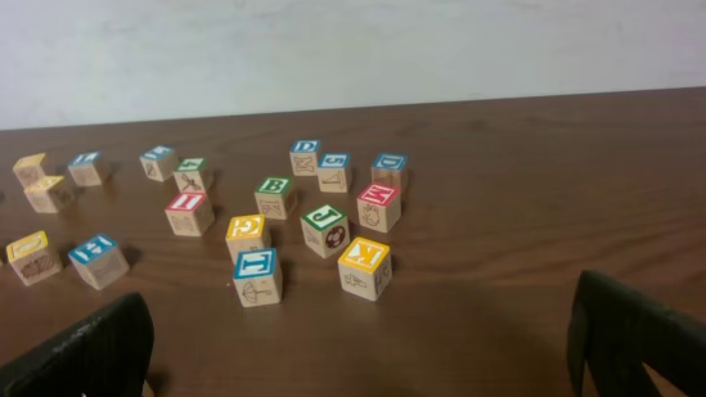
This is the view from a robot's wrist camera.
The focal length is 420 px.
What is the remaining forward travel for the fingers to reach the yellow-faced cube at 35,260?
Answer:
about 21.9 cm
Give the horizontal offset in the image from the fingertips to the yellow-faced cube at 35,260.
Answer:
left 27.4 cm
